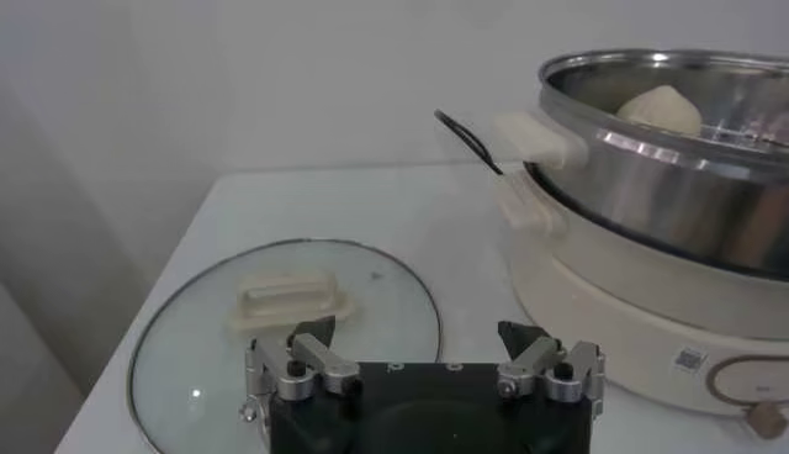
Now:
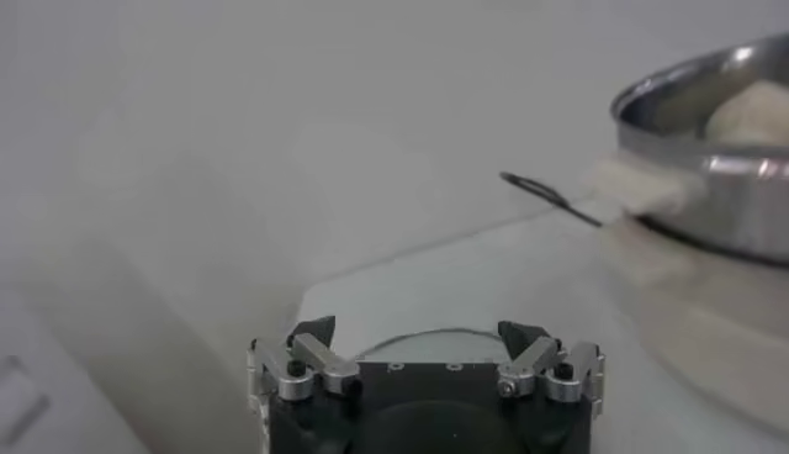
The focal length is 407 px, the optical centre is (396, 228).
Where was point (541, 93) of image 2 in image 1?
[495, 44]
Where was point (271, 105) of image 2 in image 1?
out of view
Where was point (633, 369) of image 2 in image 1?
[495, 306]
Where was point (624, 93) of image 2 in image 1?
[556, 60]
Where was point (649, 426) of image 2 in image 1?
[491, 350]
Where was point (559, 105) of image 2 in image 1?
[507, 61]
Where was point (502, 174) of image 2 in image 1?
[439, 115]
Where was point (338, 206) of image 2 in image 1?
[269, 102]
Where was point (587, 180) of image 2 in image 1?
[498, 126]
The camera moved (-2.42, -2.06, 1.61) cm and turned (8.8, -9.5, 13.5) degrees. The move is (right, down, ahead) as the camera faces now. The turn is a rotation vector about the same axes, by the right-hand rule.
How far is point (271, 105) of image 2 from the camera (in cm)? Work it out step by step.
Match in image 1: out of view, so can't triangulate
Depth ≈ 55.8 cm
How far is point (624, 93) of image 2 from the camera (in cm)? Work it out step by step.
Match in image 1: (556, 60)
Lens distortion: small
Without the rotation = (556, 60) rotated by (-8.8, 9.5, -13.5) degrees = (589, 79)
Shift in x = 589 − 624 = -35 px
Pixels from centre = 589 − 396 = 193 px
Depth = (focal length × move right − pixels from centre × move ahead) / shift = (407 × (-2.42) − 193 × 1.61) / (-35) = (-984.94 − 310.73) / (-35) = -1295.67 / (-35) = 37.0 cm
